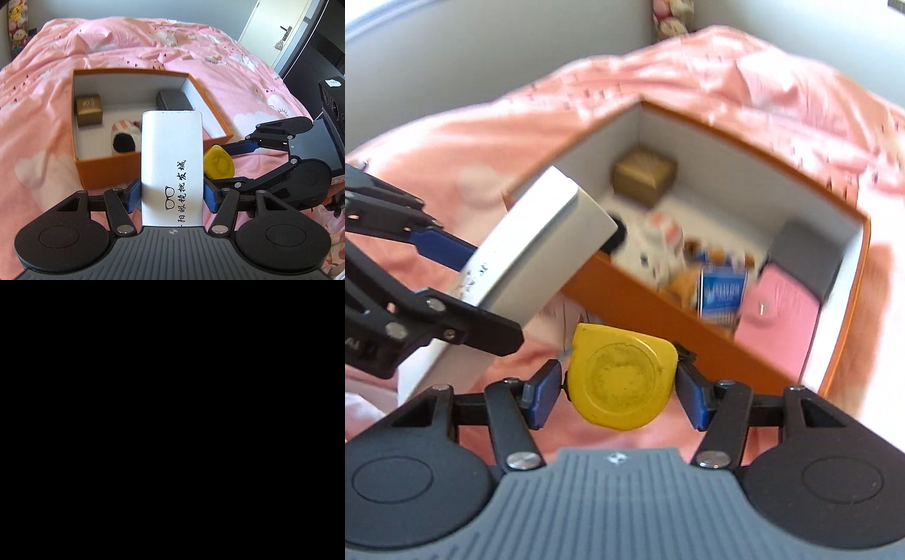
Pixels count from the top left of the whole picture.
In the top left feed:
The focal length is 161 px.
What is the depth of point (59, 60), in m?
0.420
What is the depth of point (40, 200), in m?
0.172
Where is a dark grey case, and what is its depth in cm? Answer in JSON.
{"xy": [173, 101], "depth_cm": 39.7}
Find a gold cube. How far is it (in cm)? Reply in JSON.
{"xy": [90, 110], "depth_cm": 30.2}
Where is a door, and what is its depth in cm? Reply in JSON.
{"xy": [280, 32], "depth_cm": 138.8}
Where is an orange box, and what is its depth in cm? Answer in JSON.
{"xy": [103, 170], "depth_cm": 20.9}
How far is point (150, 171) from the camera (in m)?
0.131
